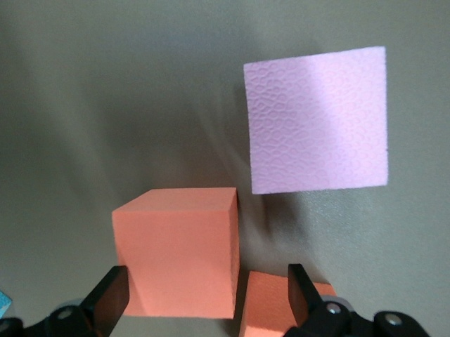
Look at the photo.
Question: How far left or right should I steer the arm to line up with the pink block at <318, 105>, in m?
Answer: Right: 0.049 m.

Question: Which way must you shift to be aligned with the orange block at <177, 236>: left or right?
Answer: Left.

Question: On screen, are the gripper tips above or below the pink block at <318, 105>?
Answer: Below.

